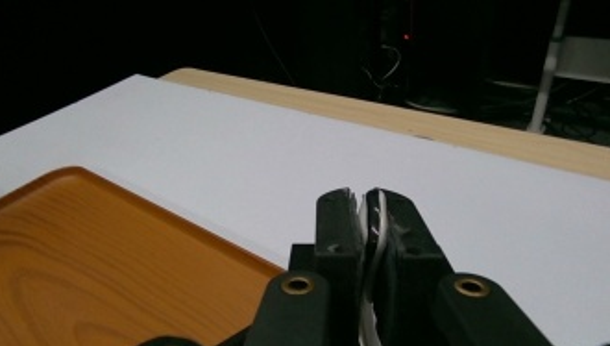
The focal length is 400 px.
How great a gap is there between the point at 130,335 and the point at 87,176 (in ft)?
0.81

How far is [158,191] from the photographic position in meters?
0.45

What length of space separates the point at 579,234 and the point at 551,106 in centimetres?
176.2

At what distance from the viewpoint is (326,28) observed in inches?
62.38

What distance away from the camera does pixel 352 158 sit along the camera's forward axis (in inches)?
17.37

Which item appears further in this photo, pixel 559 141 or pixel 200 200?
pixel 559 141

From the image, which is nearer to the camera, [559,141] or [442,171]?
[442,171]

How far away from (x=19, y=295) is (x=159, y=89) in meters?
0.42

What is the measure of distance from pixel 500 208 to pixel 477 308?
32.1 cm

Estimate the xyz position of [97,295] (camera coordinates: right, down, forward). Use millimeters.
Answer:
(-170, 100, 330)

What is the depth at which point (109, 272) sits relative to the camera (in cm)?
34.9

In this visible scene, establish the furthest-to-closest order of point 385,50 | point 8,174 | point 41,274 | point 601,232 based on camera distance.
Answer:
point 385,50 → point 8,174 → point 41,274 → point 601,232

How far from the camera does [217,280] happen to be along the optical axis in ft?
1.06

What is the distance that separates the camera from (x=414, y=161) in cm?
42.0

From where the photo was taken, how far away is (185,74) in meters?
0.78

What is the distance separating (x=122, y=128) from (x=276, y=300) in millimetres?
592

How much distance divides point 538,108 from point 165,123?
1.49m

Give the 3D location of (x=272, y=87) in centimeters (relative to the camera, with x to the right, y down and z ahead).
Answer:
(-5.3, -14.1, 67.8)

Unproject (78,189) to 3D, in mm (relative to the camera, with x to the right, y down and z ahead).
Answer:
(-256, 19, 464)

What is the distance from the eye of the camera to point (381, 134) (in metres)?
0.47

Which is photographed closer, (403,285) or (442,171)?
(403,285)

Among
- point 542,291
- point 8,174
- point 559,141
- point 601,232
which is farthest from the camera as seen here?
point 8,174

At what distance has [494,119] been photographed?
173.6 centimetres
